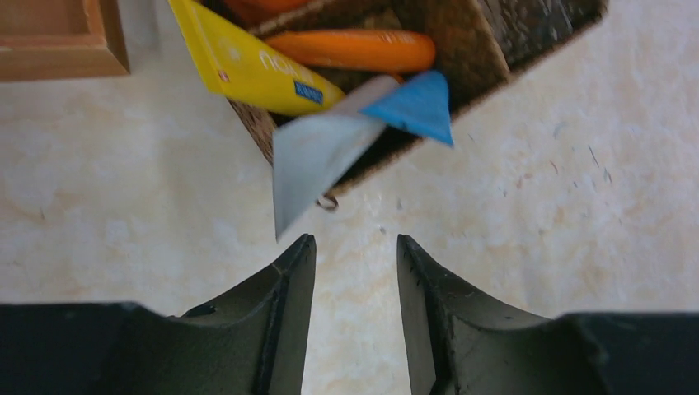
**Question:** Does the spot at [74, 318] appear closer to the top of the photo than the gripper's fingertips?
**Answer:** No.

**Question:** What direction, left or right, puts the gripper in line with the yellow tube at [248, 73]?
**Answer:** Left.

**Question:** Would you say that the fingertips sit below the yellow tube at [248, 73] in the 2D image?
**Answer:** Yes.

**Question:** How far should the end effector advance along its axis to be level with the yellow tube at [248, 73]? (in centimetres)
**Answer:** 5.5 cm.

